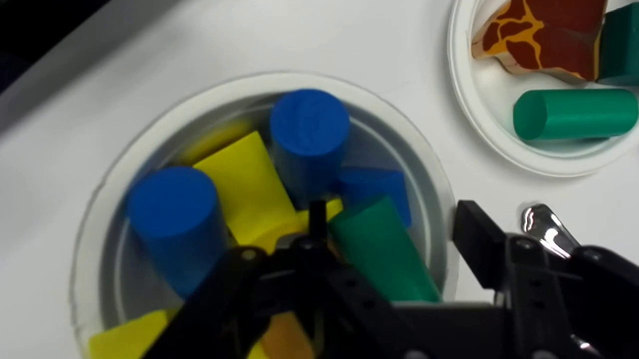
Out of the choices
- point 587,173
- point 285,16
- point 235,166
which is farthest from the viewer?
point 587,173

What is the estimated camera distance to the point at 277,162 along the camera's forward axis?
0.495 ft

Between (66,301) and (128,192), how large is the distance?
10.8 cm

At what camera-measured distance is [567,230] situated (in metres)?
0.241

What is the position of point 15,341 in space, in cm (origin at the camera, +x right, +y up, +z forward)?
(-16.1, -8.4, 19.1)

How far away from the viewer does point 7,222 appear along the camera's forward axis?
0.613ft

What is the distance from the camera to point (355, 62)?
21.3cm

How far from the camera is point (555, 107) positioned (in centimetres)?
21.0

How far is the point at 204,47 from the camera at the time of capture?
19.8cm

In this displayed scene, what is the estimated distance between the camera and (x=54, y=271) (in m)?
0.192

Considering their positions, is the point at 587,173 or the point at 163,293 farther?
the point at 587,173

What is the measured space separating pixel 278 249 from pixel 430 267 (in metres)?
0.082

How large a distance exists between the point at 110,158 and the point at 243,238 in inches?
3.68

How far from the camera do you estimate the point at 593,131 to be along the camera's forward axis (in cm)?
21.5

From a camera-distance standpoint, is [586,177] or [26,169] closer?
[26,169]

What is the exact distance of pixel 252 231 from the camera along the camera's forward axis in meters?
0.159

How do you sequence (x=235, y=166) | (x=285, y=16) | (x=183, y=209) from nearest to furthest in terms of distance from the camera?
1. (x=183, y=209)
2. (x=235, y=166)
3. (x=285, y=16)

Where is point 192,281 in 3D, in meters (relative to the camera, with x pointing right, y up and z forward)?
(-0.050, -0.039, 0.141)

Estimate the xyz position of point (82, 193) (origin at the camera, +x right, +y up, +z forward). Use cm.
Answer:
(-12.6, -0.7, 19.2)

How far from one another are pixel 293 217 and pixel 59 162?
12.9cm

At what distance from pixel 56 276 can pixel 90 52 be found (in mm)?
119

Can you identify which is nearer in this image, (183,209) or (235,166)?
(183,209)
